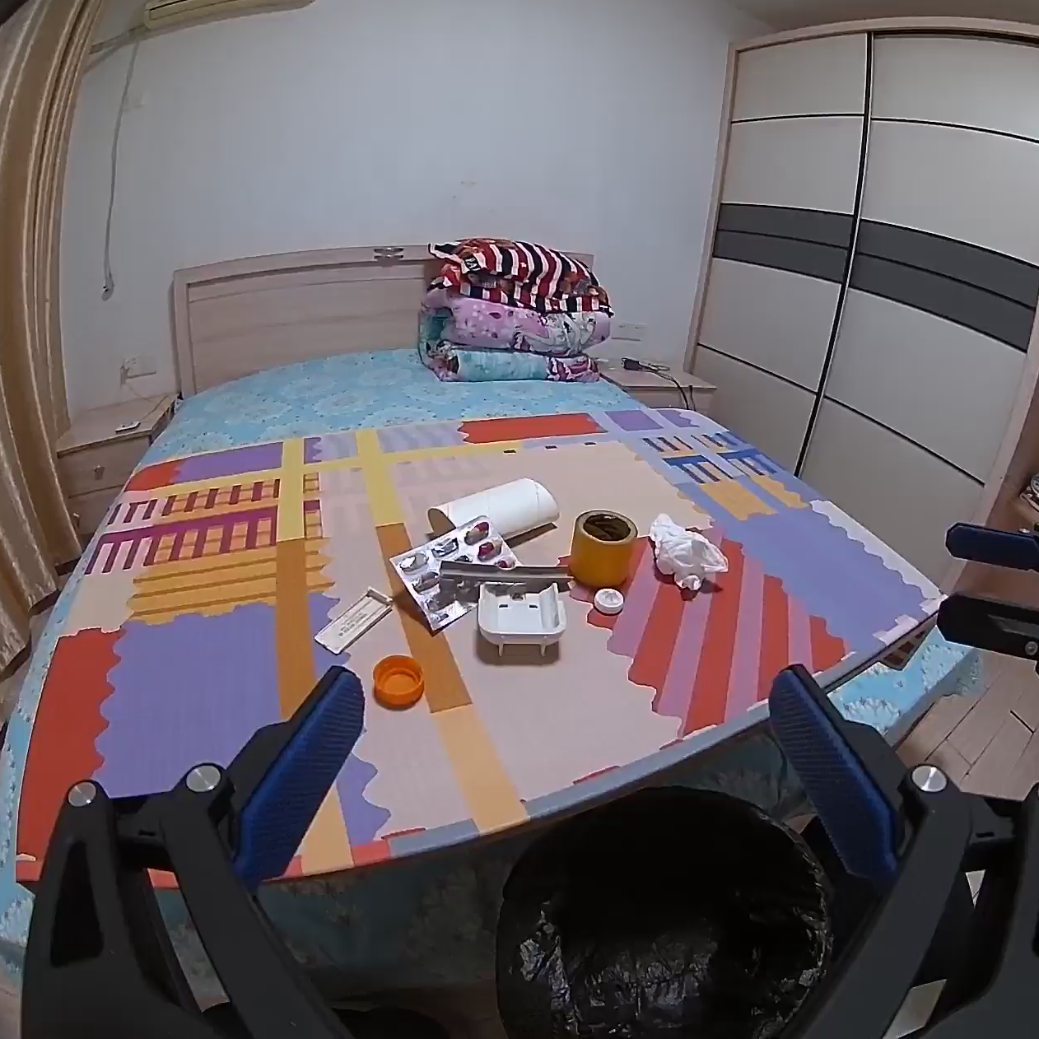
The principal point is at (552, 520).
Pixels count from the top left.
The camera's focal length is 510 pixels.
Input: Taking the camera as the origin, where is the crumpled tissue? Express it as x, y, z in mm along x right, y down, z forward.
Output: 92, 15, 391
